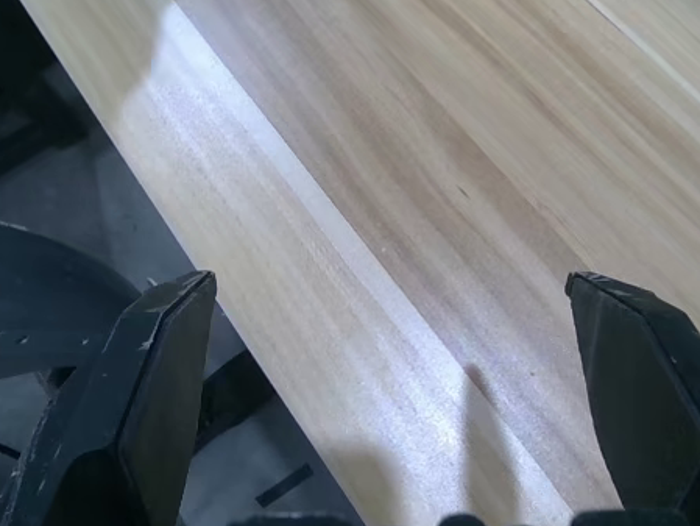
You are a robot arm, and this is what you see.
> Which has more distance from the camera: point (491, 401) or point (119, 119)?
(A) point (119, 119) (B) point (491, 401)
(A) point (119, 119)
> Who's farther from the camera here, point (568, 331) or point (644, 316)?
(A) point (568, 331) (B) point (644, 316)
(A) point (568, 331)
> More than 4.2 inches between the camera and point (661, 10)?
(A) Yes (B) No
(A) Yes
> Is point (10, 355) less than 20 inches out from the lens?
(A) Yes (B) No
(A) Yes
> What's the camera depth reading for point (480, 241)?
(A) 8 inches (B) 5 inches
(A) 8 inches
